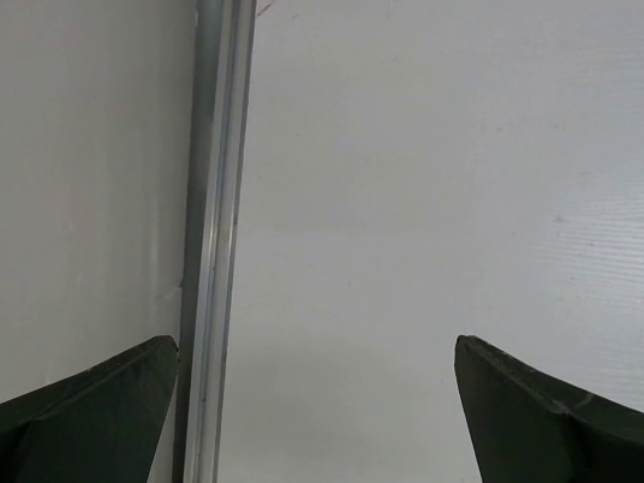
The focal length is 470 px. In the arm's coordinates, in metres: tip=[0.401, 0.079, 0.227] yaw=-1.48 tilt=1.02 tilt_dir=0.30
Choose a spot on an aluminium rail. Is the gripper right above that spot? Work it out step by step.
Aluminium rail: pixel (213, 240)
Where the gripper would land: (413, 341)
Gap right in the picture: about -0.183 m
Gap up in the picture: about 0.093 m
Picture right, in the arm's axes = (cos(yaw), sin(yaw)) = (cos(-1.48), sin(-1.48)) = (0.091, -0.996)
Picture up, in the arm's axes = (-sin(yaw), cos(yaw)) = (0.996, 0.091)
Move = gap right * picture right + gap up * picture up = -0.183 * (0.091, -0.996) + 0.093 * (0.996, 0.091) = (0.076, 0.191) m
Target = tip + move = (0.401, 0.079) + (0.076, 0.191) = (0.477, 0.270) m
Distance to move = sqrt(0.076^2 + 0.191^2) = 0.206 m
Lined up (within 0.02 m)? 0.206 >= 0.02, so no
